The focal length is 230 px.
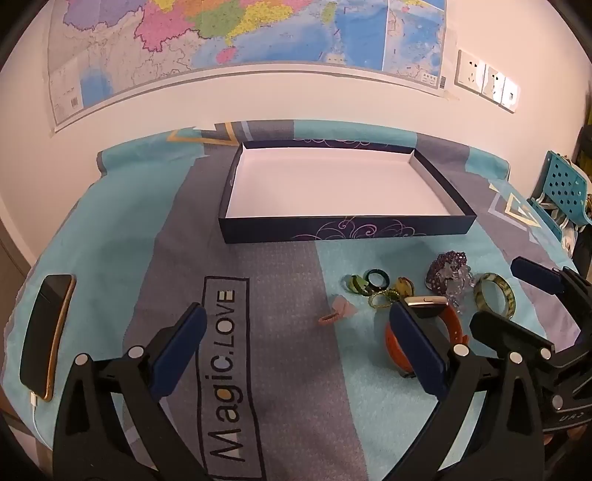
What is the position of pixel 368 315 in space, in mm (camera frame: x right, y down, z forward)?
(56, 60, 167)

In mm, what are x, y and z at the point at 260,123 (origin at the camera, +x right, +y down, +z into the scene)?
(-67, -206, 367)

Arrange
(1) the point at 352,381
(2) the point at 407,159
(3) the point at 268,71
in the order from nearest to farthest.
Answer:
(1) the point at 352,381 → (3) the point at 268,71 → (2) the point at 407,159

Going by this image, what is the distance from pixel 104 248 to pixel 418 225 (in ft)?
1.178

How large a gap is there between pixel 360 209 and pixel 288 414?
22.1cm

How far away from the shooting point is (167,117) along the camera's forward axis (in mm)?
340

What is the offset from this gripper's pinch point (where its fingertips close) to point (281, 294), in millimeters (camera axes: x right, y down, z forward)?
(-13, 10, 49)

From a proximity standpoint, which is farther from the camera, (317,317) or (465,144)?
(465,144)

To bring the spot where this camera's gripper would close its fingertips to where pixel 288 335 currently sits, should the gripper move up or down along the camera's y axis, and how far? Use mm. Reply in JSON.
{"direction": "down", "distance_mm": 35}

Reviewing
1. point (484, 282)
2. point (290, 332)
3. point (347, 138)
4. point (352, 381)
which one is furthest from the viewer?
point (347, 138)

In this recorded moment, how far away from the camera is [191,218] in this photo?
0.238 metres

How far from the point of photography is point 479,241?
0.755 feet

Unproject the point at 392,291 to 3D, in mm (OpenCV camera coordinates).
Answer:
(78, 43, 174)

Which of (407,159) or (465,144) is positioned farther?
(465,144)

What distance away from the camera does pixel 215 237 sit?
0.219 metres

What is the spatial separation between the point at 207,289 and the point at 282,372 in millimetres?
91

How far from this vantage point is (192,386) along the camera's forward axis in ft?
0.389

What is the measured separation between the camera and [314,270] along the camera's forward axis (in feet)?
0.649

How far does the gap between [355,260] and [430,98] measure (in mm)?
404

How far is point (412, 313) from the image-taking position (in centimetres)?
9.1

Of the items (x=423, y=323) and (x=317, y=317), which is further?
(x=317, y=317)

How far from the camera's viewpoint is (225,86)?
12.61 inches

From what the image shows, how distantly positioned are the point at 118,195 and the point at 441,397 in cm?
42.0

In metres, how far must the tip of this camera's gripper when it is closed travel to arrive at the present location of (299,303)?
0.046

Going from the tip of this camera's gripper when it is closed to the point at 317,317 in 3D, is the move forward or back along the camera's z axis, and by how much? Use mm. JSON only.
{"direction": "forward", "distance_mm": 35}

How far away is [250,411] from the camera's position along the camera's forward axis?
112 millimetres

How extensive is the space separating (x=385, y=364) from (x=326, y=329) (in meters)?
0.052
